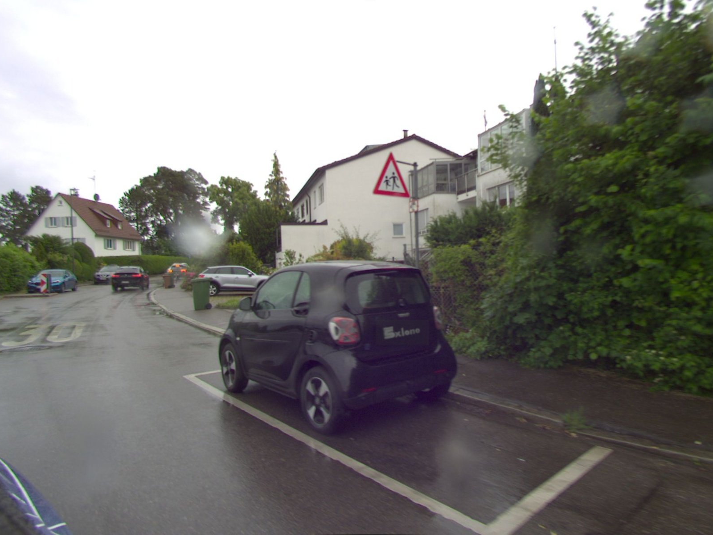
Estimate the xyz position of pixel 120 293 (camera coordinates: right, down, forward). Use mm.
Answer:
(-15032, 1576, 29004)

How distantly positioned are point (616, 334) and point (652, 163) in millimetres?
1929

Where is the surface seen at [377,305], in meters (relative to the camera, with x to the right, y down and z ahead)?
(0.20, 0.36, 4.28)

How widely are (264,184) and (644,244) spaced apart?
108ft

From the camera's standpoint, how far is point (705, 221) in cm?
410

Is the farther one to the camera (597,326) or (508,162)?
(508,162)

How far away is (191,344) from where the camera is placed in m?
15.1

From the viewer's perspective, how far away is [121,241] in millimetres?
63030

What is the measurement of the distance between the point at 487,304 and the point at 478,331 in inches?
20.5

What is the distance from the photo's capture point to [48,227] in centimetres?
5718

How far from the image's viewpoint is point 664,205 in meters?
4.66

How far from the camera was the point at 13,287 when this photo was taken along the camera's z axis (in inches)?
1111

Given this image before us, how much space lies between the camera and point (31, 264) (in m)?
31.6

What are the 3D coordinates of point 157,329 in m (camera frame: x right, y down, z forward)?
(-5.15, 1.55, 11.72)

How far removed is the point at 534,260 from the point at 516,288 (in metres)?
0.42

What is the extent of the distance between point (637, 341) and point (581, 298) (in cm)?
79

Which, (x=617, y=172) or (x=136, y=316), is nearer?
(x=617, y=172)

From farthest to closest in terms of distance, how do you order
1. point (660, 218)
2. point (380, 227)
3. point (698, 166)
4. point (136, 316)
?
point (380, 227) > point (136, 316) > point (698, 166) > point (660, 218)

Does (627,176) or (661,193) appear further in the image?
(627,176)

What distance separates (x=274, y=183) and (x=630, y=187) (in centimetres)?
3186

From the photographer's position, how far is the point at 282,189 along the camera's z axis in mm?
35037

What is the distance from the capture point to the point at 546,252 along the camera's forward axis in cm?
605

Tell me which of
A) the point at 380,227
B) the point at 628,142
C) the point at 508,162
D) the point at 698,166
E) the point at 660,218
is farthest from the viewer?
the point at 380,227
